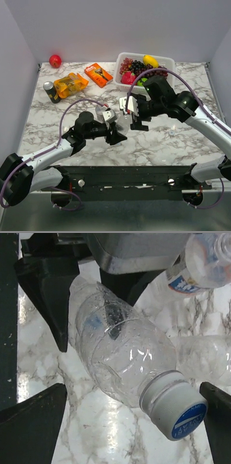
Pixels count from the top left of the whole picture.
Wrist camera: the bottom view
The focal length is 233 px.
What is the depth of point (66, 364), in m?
0.382
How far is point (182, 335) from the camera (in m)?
0.430
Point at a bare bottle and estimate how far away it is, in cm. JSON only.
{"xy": [210, 359], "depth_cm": 27.3}
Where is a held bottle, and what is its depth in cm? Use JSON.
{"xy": [122, 350], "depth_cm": 14.3}
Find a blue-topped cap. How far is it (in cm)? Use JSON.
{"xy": [178, 412], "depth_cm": 11.0}
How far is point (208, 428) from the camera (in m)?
0.129
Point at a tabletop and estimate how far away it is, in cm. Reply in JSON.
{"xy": [92, 451], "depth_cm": 40.3}
